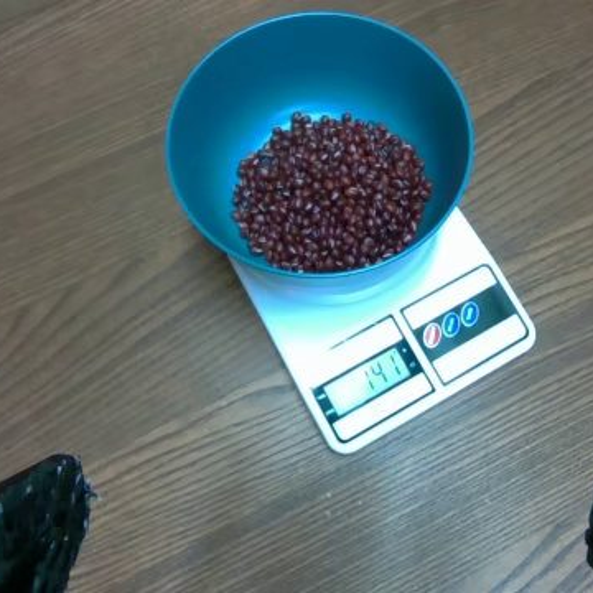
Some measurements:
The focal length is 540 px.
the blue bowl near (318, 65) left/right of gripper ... left
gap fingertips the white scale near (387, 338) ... 247 mm
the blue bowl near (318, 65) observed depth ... 342 mm
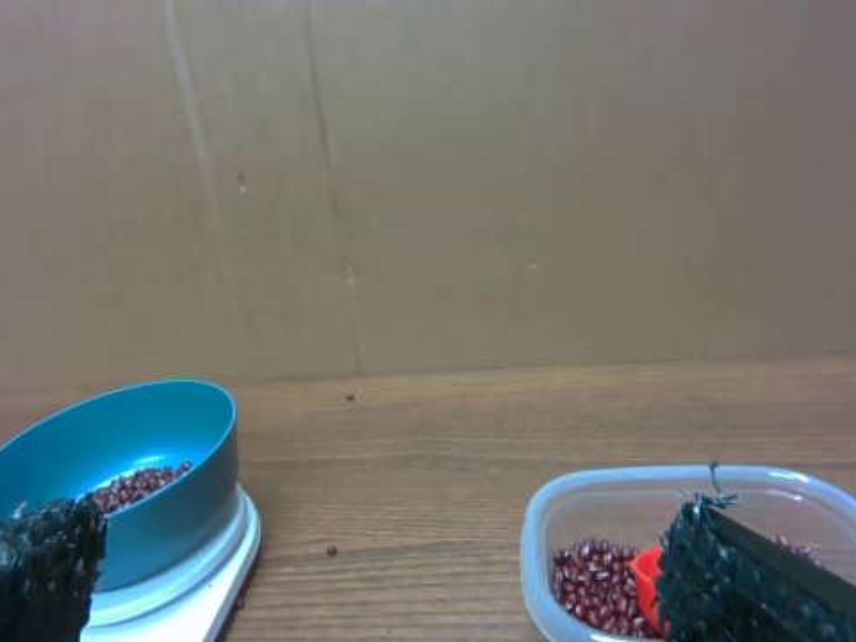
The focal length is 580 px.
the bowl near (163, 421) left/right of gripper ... left
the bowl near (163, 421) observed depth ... 453 mm
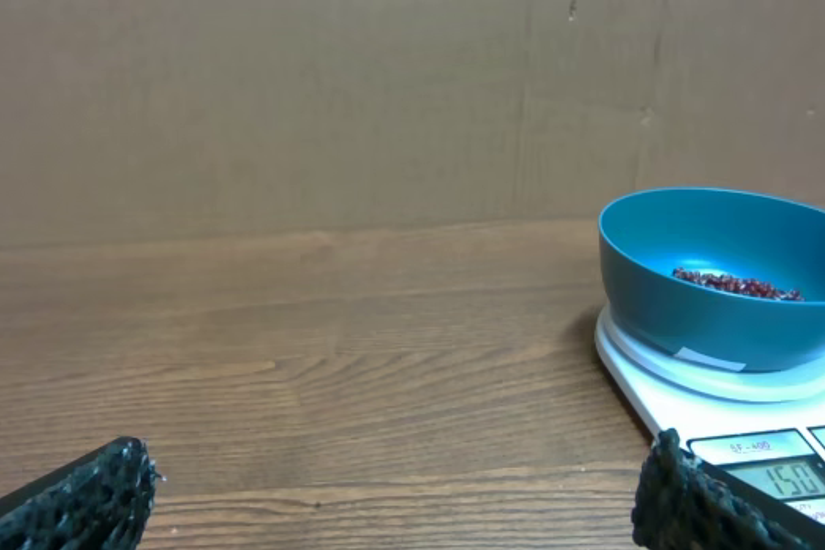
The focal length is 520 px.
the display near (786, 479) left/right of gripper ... right
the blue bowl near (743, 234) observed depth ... 392 mm
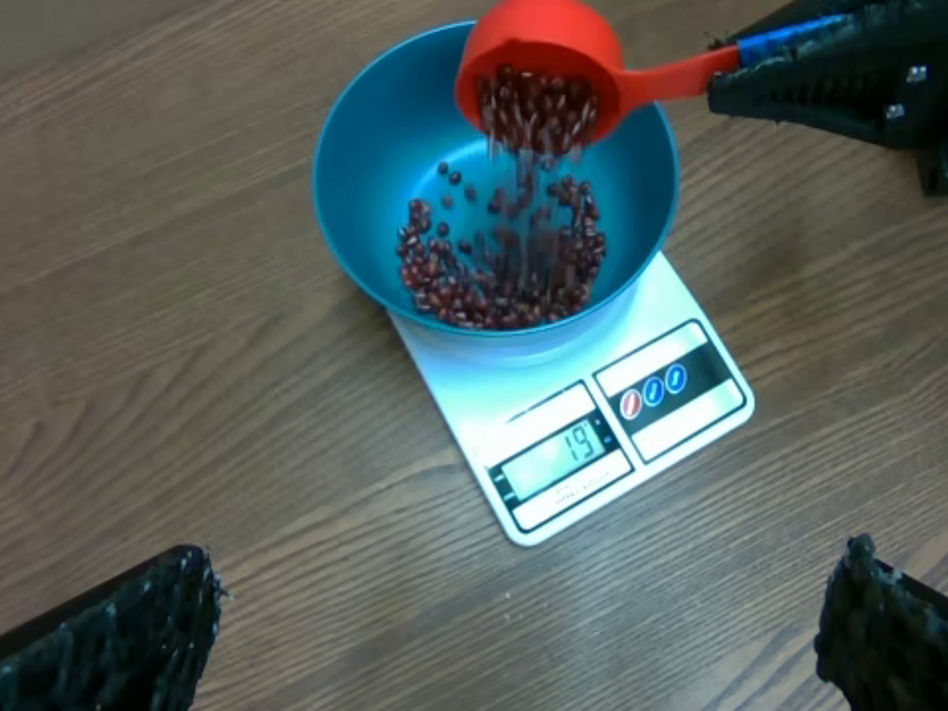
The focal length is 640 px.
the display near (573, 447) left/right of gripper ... right
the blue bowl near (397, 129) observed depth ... 335 mm
